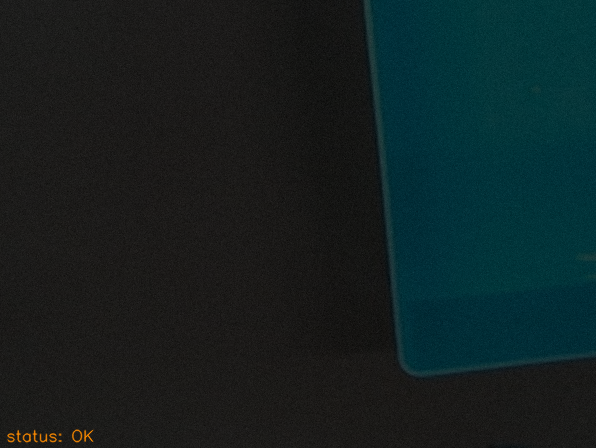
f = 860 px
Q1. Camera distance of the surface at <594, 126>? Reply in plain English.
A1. The picture puts the surface at <594, 126> at a depth of 61.3 cm.

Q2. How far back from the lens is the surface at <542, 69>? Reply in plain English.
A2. The depth at the surface at <542, 69> is 60.2 cm.

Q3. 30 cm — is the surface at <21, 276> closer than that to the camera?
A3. no

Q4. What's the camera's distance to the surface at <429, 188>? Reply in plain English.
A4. Along the camera's viewing axis, the surface at <429, 188> is 62.8 cm out.

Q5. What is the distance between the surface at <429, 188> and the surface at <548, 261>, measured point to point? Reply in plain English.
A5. From the surface at <429, 188> to the surface at <548, 261> it is 10.7 cm.

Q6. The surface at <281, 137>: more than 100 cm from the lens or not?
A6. no

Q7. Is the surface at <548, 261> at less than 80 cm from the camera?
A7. yes

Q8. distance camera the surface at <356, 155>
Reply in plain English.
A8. The camera sees the surface at <356, 155> at a depth of 62.2 cm.

